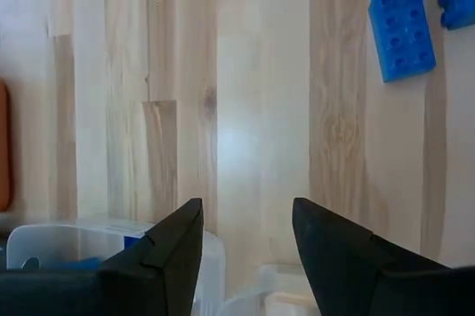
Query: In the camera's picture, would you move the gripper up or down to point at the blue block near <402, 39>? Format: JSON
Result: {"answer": "up"}
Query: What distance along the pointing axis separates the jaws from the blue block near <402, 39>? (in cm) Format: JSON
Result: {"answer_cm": 14.2}
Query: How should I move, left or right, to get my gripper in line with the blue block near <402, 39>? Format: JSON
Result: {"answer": "right"}
